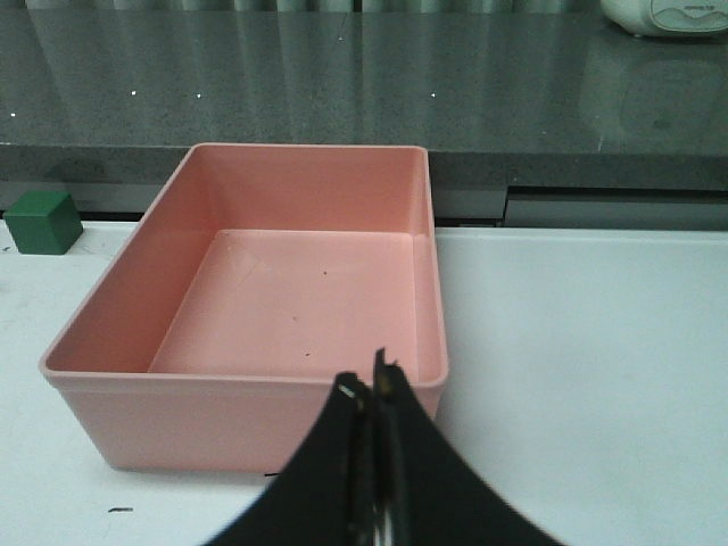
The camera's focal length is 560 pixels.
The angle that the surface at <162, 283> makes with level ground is 87°.
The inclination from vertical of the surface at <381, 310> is 89°.
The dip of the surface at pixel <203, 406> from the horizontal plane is 87°.
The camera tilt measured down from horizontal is 37°.
